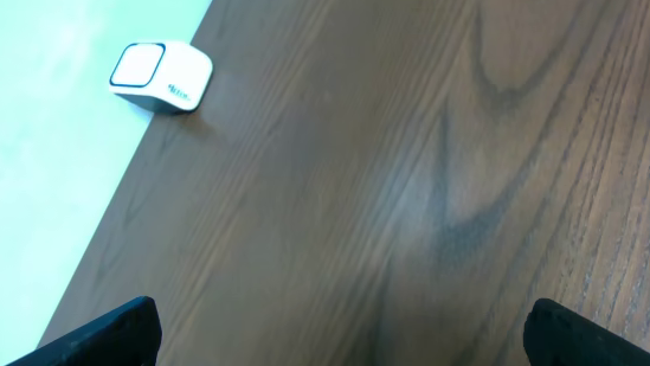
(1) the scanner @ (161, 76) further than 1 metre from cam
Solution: no
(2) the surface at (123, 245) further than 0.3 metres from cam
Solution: yes
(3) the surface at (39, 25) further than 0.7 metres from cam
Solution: no
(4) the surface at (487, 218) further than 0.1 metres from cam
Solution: yes
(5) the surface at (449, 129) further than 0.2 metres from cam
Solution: yes
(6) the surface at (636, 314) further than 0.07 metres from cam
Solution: yes
